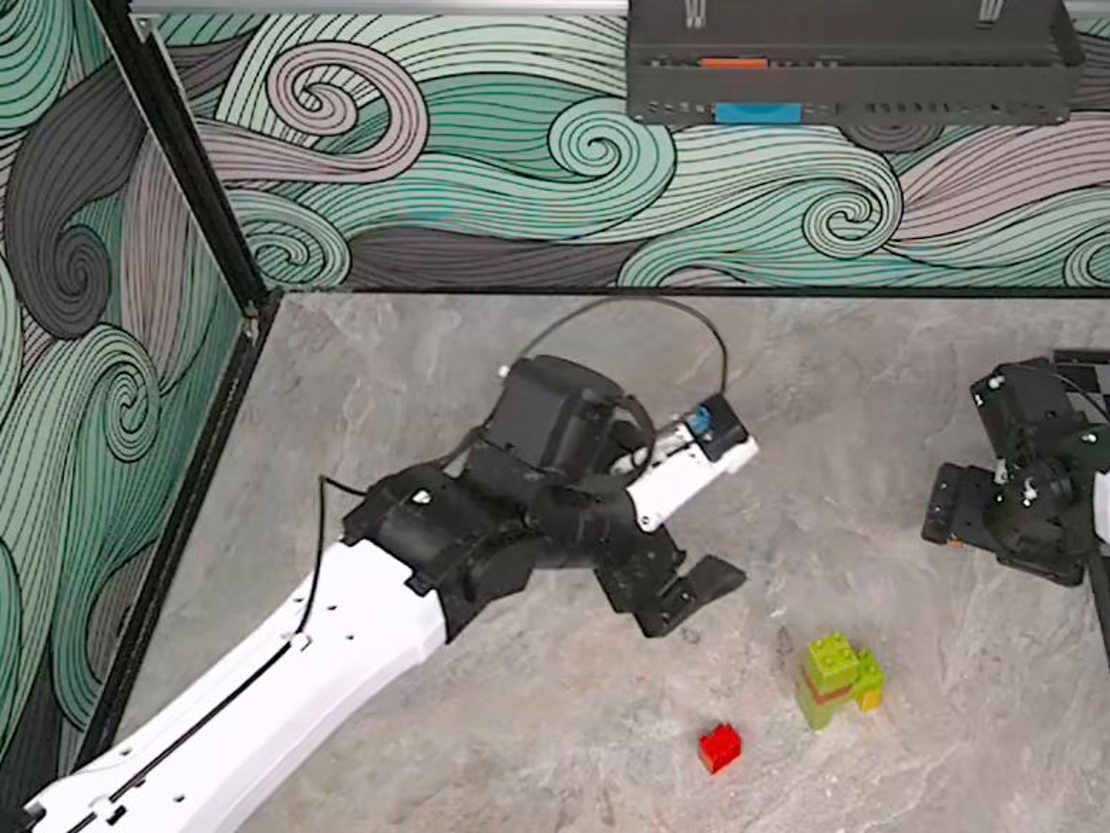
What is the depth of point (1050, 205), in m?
1.19
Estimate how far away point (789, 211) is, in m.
1.20
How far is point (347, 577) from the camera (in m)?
0.50
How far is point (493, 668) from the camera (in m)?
0.94
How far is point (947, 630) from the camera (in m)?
0.96
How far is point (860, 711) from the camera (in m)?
0.91
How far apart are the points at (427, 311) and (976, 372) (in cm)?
64.4
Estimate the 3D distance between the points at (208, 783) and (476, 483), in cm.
20.4
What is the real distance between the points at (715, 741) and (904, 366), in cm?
48.6
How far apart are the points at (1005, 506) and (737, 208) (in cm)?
53.4
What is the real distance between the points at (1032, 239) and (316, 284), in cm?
86.7
